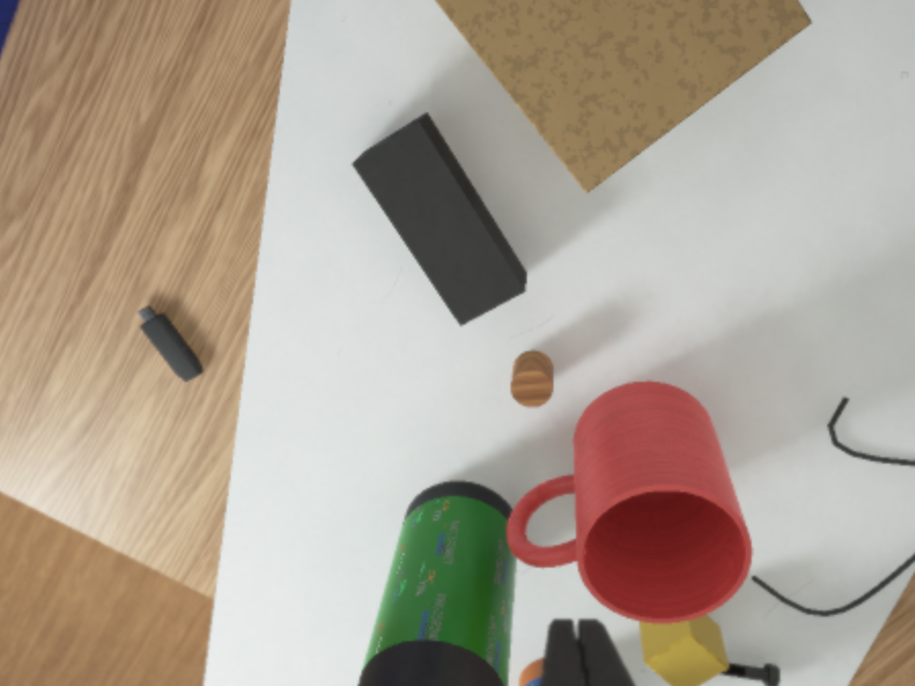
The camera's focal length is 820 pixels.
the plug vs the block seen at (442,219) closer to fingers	the block
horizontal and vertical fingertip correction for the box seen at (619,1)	right: 0.037 m, up: 0.075 m
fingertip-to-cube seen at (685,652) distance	0.387 m
